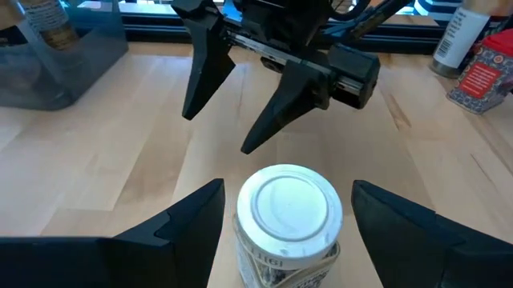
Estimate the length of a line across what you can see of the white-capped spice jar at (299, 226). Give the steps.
True size: about 4.4 cm
Endpoints: (234, 226), (341, 226)
Size in the image = 341 - 234 = 107 px
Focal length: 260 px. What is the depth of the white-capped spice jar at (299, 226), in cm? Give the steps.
Distance from the camera = focal length * true size / size in the image = 260 * 4.4 / 107 = 10.7 cm
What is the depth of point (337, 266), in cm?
19.4
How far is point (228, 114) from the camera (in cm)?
31.3
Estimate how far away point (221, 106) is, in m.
0.321
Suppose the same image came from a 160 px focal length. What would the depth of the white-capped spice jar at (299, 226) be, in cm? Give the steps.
Distance from the camera = focal length * true size / size in the image = 160 * 4.4 / 107 = 6.6 cm
